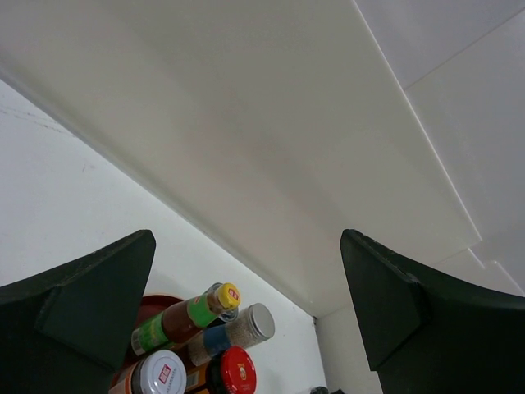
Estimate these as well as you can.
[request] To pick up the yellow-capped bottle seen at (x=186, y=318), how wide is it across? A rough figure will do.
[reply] Probably around 2 in.
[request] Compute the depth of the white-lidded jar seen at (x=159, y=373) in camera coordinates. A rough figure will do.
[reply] Roughly 15 in.
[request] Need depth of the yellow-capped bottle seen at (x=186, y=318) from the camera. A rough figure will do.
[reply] The camera is 16 in from the yellow-capped bottle seen at (x=186, y=318).
